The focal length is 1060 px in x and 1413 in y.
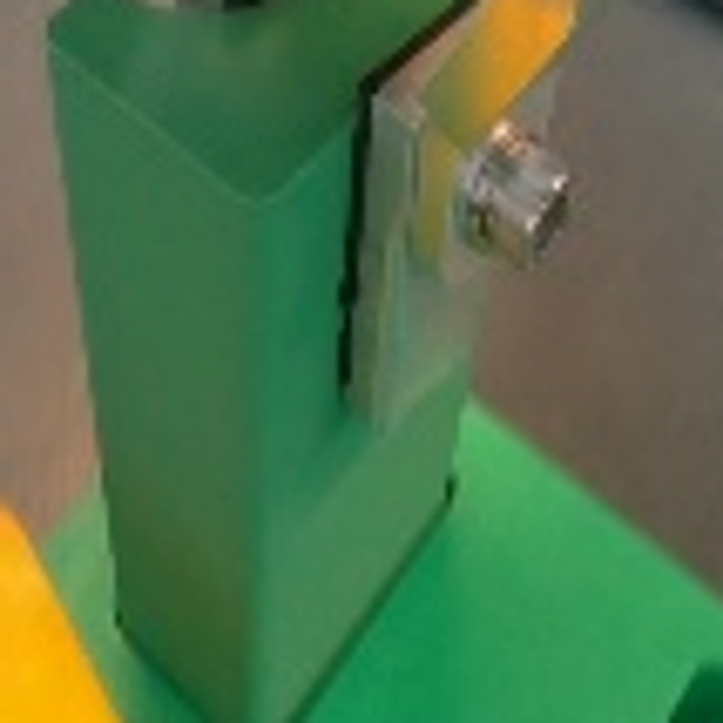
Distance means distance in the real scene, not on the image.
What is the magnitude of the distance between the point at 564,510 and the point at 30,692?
0.372 feet

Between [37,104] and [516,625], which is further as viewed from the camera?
[37,104]

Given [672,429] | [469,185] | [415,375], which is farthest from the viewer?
[672,429]

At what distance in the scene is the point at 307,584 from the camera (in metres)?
0.166

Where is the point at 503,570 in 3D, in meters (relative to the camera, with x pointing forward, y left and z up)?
(0.204, -0.027, -0.030)

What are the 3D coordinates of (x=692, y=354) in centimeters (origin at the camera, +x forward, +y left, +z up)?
(29.4, -8.8, 0.1)

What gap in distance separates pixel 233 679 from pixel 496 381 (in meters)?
0.134

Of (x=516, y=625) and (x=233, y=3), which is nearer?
(x=233, y=3)

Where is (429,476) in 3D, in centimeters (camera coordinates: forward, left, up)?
(19.3, -1.2, -1.6)

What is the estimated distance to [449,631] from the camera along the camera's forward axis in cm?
19.7

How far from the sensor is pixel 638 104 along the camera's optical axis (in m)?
0.340

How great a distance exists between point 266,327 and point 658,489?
0.175 m

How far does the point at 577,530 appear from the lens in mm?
208

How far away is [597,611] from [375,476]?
5.5cm

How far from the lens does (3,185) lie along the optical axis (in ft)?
1.045

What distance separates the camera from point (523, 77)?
0.382ft

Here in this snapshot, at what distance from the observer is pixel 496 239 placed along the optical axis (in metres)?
0.118

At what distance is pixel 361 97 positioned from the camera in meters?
0.124

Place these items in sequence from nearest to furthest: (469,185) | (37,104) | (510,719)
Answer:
(469,185) < (510,719) < (37,104)

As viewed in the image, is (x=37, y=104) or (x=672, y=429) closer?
(x=672, y=429)

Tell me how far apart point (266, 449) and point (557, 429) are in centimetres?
15.8

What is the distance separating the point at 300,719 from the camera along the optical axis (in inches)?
7.28

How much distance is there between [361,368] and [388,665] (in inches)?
2.70
